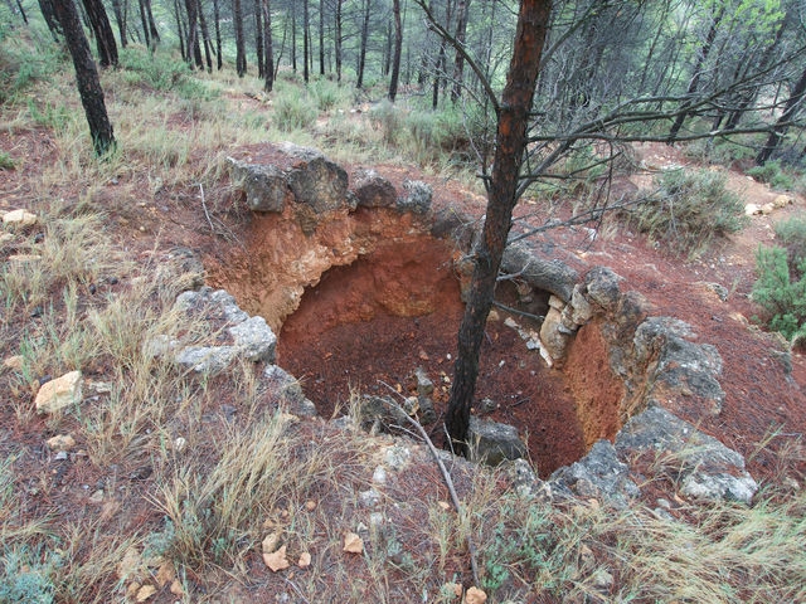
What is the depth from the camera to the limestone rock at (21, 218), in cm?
328.5
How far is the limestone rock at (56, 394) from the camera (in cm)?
217.2
